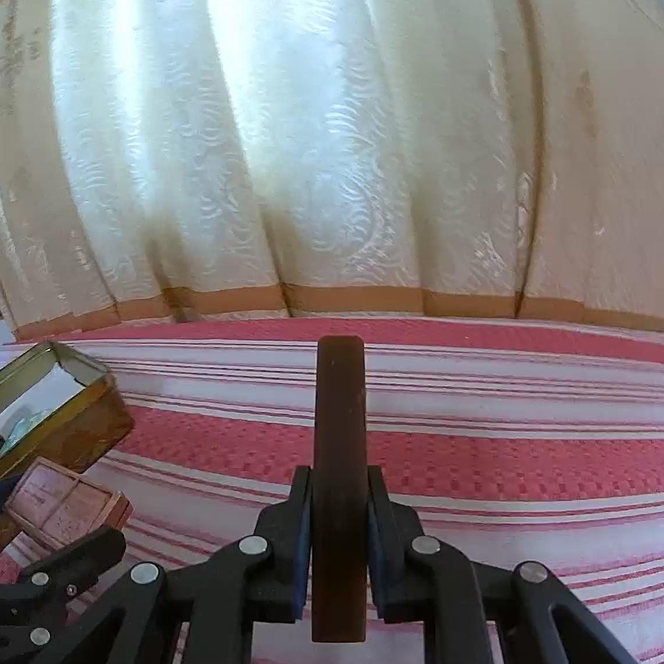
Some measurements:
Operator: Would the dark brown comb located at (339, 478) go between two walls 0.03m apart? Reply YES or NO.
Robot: YES.
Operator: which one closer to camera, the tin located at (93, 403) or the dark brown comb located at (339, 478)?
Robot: dark brown comb
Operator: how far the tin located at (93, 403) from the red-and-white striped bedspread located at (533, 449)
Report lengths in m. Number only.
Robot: 0.302
